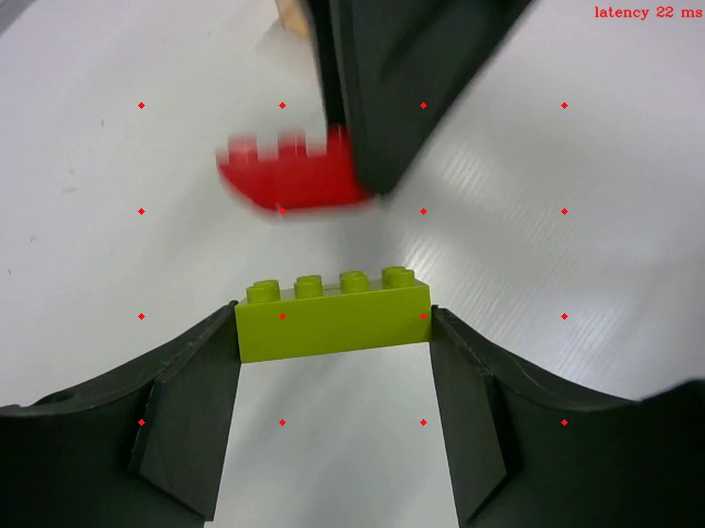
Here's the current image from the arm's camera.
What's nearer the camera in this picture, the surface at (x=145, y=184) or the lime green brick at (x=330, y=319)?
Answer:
The lime green brick at (x=330, y=319)
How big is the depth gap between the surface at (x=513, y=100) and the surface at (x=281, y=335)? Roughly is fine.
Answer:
23 centimeters
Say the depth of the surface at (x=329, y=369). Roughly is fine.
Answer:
33 centimeters
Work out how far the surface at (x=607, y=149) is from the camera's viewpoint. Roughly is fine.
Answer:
36 centimeters
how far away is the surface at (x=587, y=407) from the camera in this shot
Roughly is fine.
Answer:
6 centimeters
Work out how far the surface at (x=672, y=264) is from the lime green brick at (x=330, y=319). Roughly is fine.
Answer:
33 centimeters
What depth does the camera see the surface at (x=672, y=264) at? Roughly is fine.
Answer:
34 centimeters
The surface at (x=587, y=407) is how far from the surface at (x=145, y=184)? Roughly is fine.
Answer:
38 centimeters
